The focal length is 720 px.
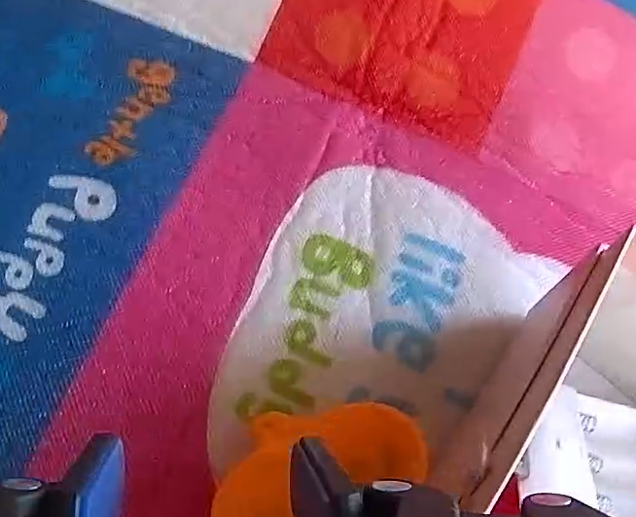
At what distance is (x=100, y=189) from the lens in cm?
24.4

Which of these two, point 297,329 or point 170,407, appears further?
point 297,329

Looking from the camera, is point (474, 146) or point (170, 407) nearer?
point (170, 407)

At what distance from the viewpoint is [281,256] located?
0.247 metres

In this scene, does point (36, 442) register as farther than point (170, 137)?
No

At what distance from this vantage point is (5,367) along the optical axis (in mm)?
208

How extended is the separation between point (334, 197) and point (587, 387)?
0.370 feet

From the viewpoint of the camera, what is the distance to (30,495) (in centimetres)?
9.1

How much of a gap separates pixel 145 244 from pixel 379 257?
8.1cm

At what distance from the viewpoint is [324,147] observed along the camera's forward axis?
27.2cm

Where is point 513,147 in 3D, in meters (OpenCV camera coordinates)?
(0.083, -0.046, 0.293)

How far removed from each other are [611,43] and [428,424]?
18.4 cm

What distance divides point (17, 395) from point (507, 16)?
0.785ft

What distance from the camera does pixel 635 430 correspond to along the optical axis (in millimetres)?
223

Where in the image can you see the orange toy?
(262, 508)

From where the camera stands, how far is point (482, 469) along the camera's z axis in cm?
16.9

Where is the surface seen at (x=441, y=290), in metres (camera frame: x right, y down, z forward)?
(0.044, 0.011, 0.254)

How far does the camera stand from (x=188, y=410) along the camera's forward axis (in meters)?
0.215
